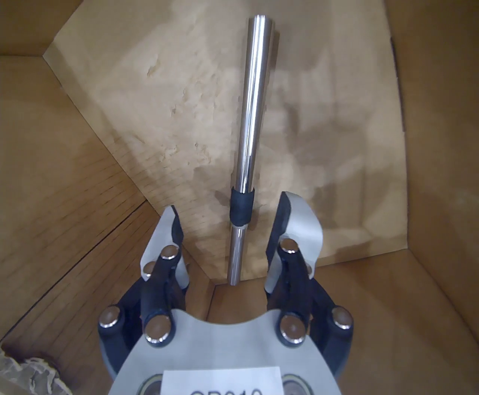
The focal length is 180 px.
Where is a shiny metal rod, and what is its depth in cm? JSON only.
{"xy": [248, 112], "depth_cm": 11.1}
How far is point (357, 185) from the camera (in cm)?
14.0
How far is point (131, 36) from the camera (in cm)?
11.3
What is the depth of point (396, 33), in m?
0.088
